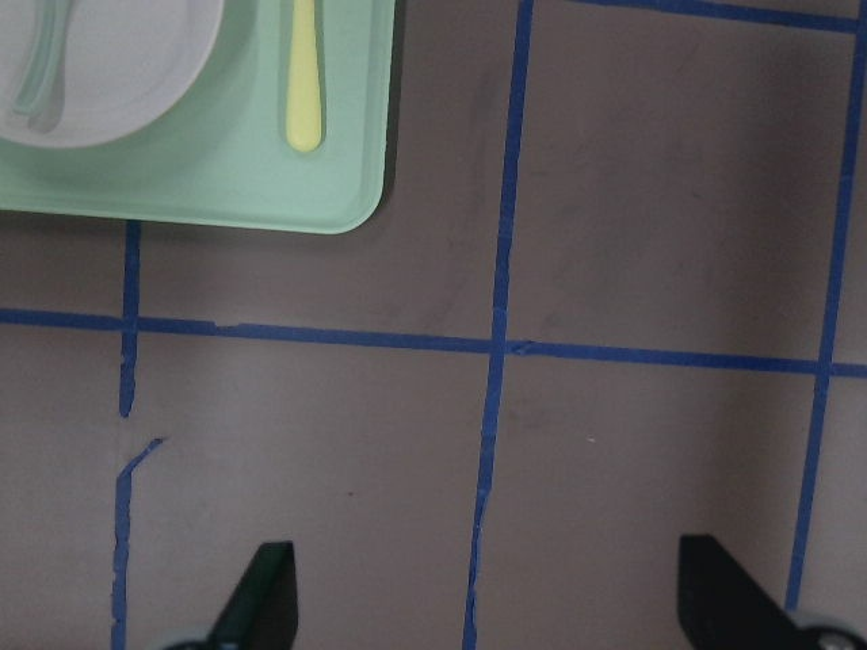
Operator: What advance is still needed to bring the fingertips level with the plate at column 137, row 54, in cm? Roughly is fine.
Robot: Roughly 25 centimetres ahead of the tips.
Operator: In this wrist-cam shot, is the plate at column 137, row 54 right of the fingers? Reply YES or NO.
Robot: NO
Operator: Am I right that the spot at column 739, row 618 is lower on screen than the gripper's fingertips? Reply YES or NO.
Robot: YES.
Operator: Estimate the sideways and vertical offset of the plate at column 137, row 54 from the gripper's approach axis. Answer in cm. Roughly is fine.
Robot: Shift 20 centimetres to the left and 20 centimetres up.
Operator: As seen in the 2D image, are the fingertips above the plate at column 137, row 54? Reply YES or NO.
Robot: NO.
